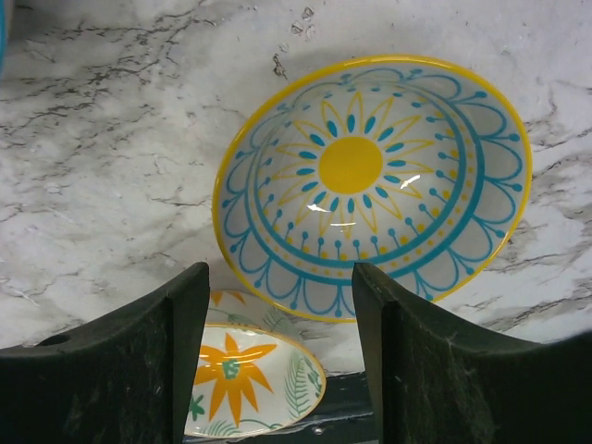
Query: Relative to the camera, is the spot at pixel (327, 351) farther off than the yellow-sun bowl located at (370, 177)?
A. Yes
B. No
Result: A.
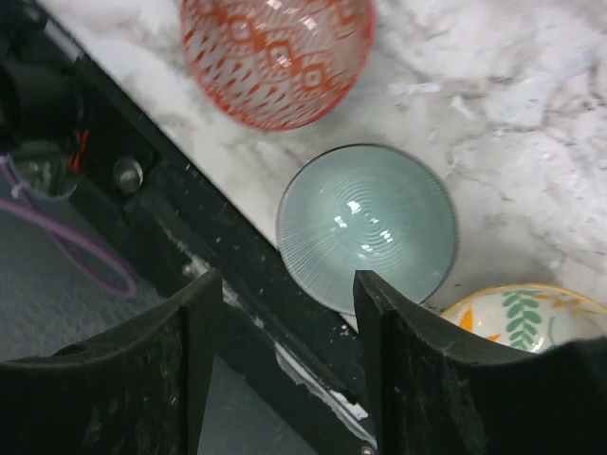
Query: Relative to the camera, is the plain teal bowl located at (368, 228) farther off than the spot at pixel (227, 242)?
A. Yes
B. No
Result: B.
